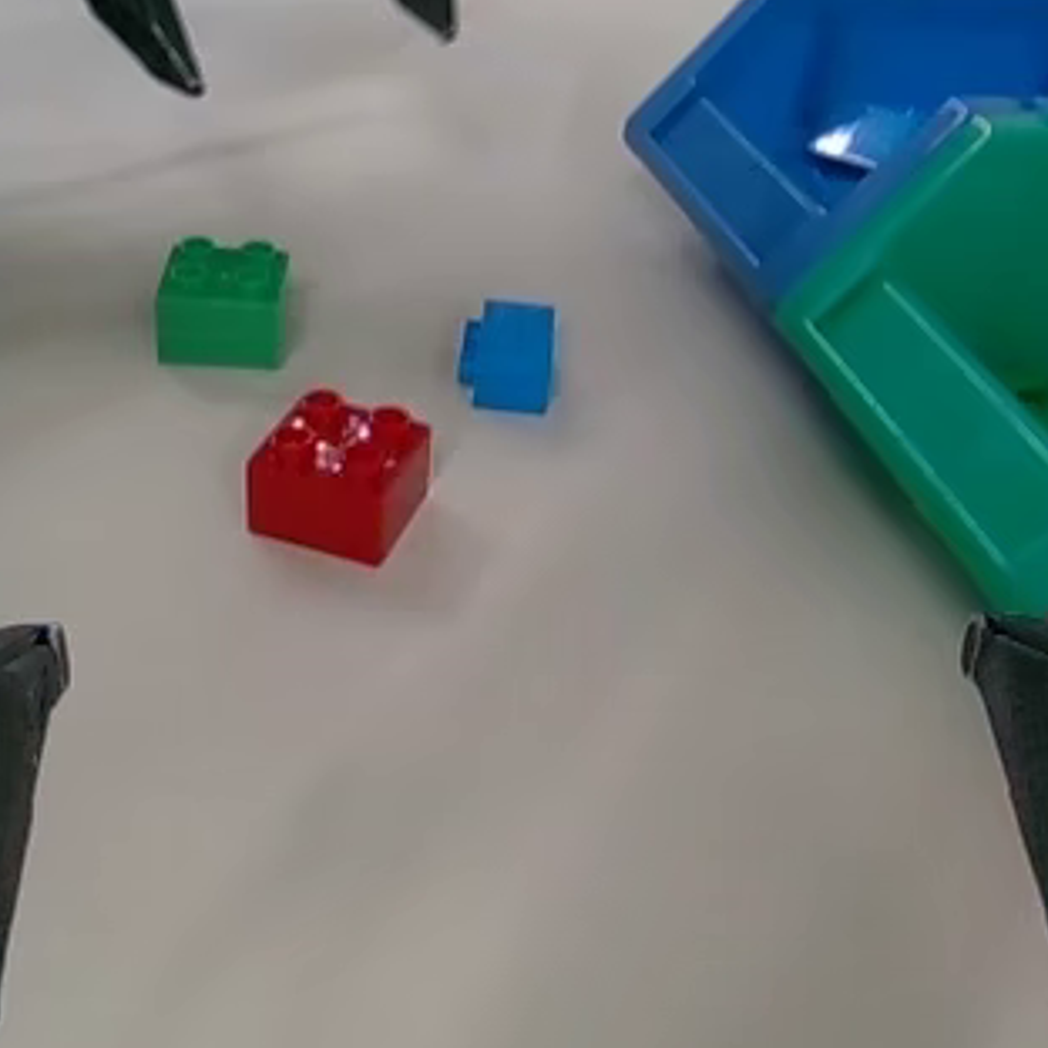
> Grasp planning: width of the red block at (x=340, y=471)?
3.6 cm, roughly.
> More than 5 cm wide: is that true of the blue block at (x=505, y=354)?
nope
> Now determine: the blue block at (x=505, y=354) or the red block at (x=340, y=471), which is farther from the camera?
The blue block sits farther back.
